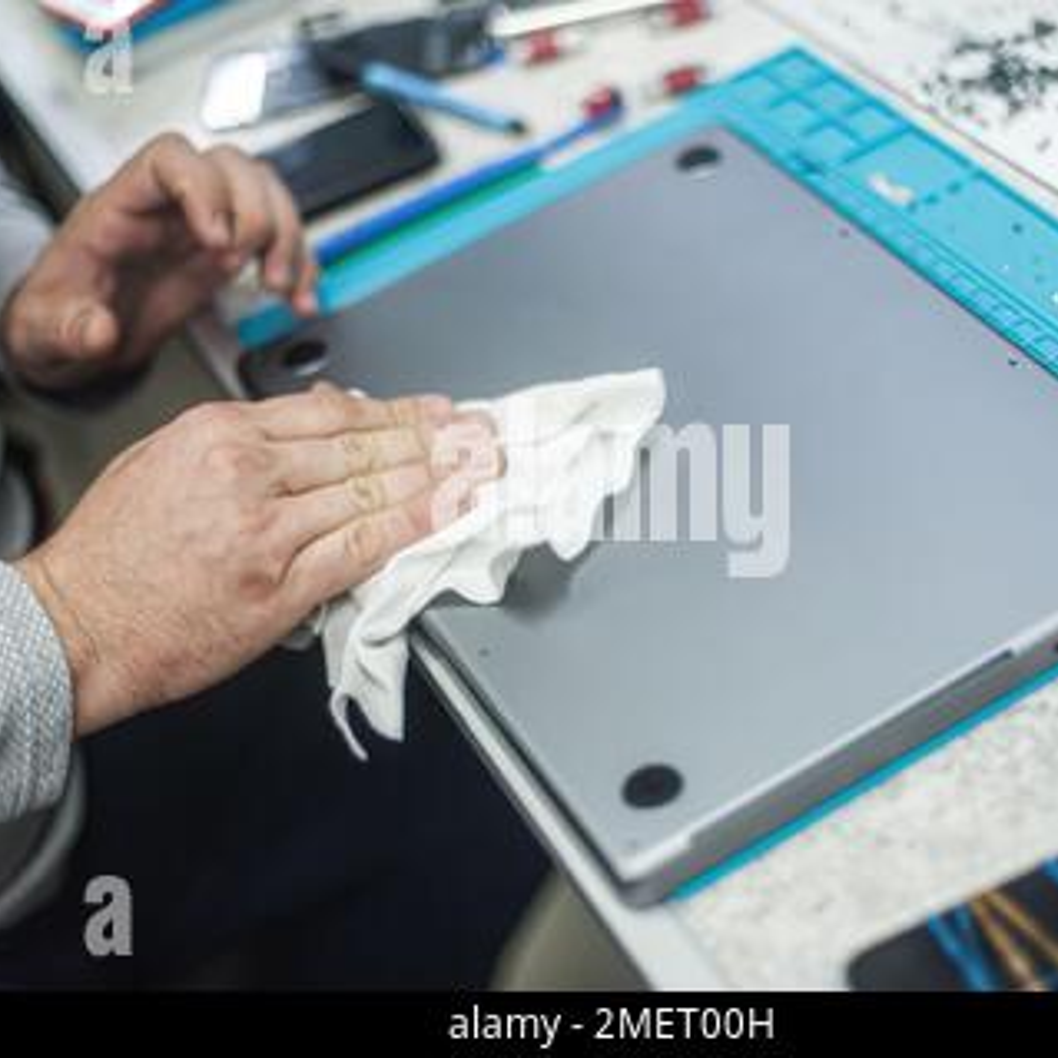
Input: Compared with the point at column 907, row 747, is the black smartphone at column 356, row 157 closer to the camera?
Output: No
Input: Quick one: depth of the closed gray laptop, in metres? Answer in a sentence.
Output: The closed gray laptop has a depth from the camera of 0.748 meters.
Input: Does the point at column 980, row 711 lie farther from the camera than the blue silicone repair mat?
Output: No
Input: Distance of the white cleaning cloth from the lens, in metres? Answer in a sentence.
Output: The white cleaning cloth sits 0.765 meters from the camera.
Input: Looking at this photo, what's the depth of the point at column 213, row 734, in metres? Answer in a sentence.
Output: The range from the camera to the point at column 213, row 734 is 1.026 meters.
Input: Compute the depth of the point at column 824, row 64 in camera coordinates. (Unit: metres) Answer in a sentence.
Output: Seen from the camera, the point at column 824, row 64 lies at a depth of 0.946 meters.
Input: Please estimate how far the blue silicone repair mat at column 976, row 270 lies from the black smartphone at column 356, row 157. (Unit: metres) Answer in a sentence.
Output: Measured point to point, the blue silicone repair mat at column 976, row 270 and the black smartphone at column 356, row 157 are 0.299 meters apart.
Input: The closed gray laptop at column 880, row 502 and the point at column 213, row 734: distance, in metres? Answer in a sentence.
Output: The point at column 213, row 734 lies at a distance from the closed gray laptop at column 880, row 502 of about 0.414 meters.
